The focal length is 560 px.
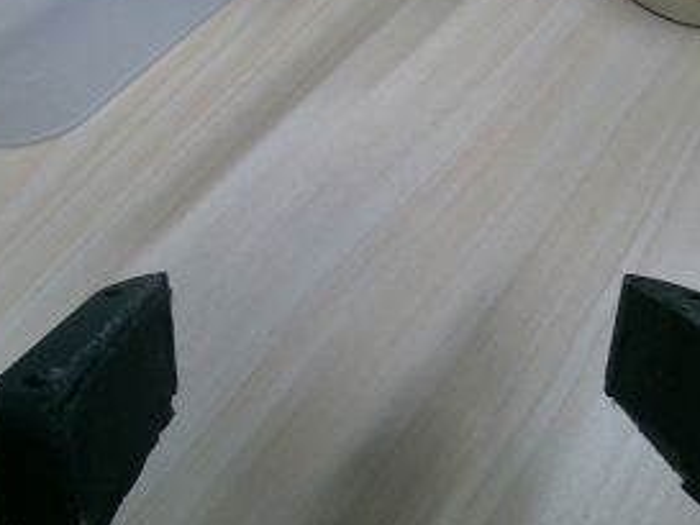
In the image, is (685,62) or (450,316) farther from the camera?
(685,62)

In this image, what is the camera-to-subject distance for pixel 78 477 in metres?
0.07

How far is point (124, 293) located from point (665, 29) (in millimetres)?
196

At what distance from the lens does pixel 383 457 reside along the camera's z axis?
0.14m

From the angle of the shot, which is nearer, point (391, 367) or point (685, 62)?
point (391, 367)

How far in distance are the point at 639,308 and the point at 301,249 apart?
0.09 meters

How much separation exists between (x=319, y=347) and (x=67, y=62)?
0.12 metres

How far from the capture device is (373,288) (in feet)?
0.50

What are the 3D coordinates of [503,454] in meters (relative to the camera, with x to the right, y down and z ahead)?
(0.038, 0.048, 0.137)

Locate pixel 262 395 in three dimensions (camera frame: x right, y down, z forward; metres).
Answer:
(-0.022, 0.034, 0.140)

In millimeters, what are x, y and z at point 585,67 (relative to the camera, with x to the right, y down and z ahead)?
(77, -64, 183)

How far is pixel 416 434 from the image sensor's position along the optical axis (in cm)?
13.8

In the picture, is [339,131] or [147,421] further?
[339,131]

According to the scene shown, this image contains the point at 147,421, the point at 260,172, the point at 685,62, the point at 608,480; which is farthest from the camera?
the point at 685,62

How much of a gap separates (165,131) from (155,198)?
0.90 inches

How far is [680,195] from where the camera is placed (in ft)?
0.55

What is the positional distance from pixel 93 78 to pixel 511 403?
157mm

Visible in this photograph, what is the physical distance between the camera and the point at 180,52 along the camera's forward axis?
0.18 metres

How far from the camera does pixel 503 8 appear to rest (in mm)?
191

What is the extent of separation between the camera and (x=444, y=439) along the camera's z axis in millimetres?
138

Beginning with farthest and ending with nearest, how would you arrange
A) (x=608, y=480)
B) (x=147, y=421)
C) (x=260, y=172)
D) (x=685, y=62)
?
(x=685, y=62) > (x=260, y=172) > (x=608, y=480) > (x=147, y=421)

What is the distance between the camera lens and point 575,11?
7.56 inches

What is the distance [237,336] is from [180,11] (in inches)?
4.50
